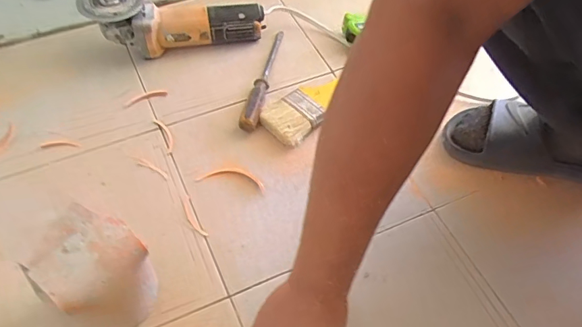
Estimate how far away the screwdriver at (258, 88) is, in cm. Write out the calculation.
Opposite edges: (282, 31), (244, 131)
Actual size parallel to the image plane ~ 17.1 cm
Size in pixels = sqrt((282 - 244)**2 + (131 - 31)**2) = 107 px
Focal length ~ 420 px
Distance from the camera = focal length * actual size / size in pixels = 420 * 17.1 / 107 = 67.1 cm
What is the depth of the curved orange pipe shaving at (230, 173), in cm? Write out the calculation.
Opposite edges: (197, 177), (264, 188)
Actual size parallel to the image plane ~ 9.6 cm
Size in pixels = sqrt((264 - 197)**2 + (188 - 177)**2) = 68 px
Distance from the camera = focal length * actual size / size in pixels = 420 * 9.6 / 68 = 59.3 cm
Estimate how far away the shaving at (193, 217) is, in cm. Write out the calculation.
Opposite edges: (184, 197), (205, 237)
Actual size parallel to the image plane ~ 6.2 cm
Size in pixels = sqrt((205 - 184)**2 + (237 - 197)**2) = 45 px
Distance from the camera = focal length * actual size / size in pixels = 420 * 6.2 / 45 = 57.9 cm
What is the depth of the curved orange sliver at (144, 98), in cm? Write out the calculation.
Opposite edges: (125, 103), (167, 91)
Actual size parallel to the image plane ~ 6.8 cm
Size in pixels = sqrt((167 - 125)**2 + (103 - 91)**2) = 44 px
Distance from the camera = focal length * actual size / size in pixels = 420 * 6.8 / 44 = 64.9 cm
